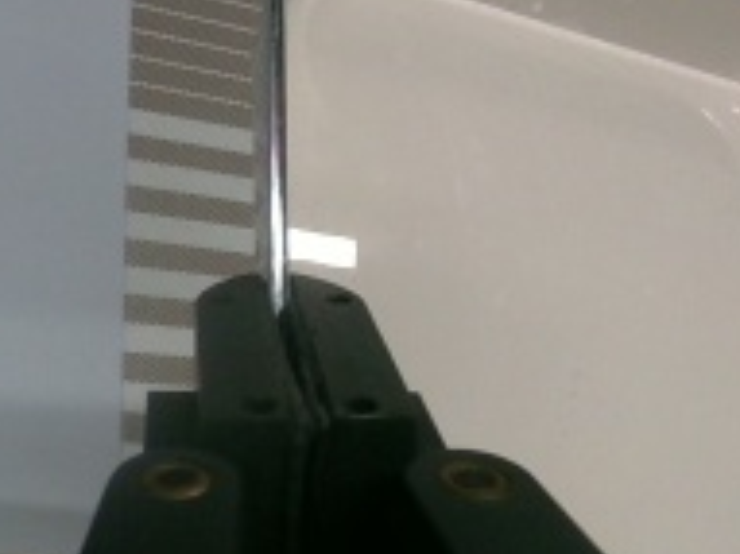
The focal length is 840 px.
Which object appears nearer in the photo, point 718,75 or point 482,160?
point 482,160

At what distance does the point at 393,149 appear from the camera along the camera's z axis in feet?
0.63

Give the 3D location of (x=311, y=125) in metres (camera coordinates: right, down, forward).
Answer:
(-0.013, -0.032, 0.182)

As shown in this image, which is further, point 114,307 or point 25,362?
point 114,307

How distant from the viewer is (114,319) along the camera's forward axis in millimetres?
306

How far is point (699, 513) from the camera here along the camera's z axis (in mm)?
207

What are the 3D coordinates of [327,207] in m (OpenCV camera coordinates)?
(-0.009, -0.015, 0.179)

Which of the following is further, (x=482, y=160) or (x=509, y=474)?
(x=482, y=160)

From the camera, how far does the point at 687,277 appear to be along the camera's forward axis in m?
0.22

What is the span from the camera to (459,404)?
0.18m

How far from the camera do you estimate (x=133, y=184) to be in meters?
0.33

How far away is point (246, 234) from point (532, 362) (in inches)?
7.03

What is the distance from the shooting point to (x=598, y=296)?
0.21 m

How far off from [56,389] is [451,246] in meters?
0.17

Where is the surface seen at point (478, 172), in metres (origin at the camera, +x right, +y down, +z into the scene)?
(0.023, -0.024, 0.200)

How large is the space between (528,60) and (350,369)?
148mm

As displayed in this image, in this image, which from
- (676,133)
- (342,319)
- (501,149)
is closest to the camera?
(342,319)

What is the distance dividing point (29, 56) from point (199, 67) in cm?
7.4

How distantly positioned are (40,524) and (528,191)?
0.629ft

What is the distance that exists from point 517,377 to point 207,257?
0.573 feet

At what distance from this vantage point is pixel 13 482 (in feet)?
0.88

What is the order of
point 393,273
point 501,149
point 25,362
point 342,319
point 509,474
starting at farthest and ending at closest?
point 25,362 → point 501,149 → point 393,273 → point 342,319 → point 509,474

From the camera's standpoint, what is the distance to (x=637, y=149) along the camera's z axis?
0.743 ft
